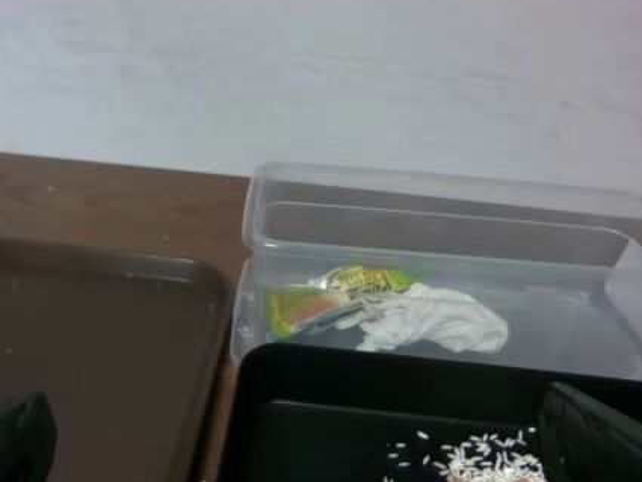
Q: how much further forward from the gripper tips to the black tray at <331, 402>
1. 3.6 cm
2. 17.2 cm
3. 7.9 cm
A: 2
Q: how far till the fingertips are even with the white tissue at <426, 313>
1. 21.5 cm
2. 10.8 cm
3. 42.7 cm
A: 1
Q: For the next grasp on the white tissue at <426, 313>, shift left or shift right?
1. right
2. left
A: 1
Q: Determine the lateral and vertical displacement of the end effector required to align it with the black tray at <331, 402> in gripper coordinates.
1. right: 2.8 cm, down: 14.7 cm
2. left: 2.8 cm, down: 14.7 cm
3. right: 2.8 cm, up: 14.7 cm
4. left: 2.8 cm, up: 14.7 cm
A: 1
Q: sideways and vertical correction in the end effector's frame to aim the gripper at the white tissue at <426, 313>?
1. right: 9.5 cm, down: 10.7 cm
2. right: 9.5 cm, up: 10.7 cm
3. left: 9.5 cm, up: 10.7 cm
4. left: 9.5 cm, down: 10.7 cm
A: 1
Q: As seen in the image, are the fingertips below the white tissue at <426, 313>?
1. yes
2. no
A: 1
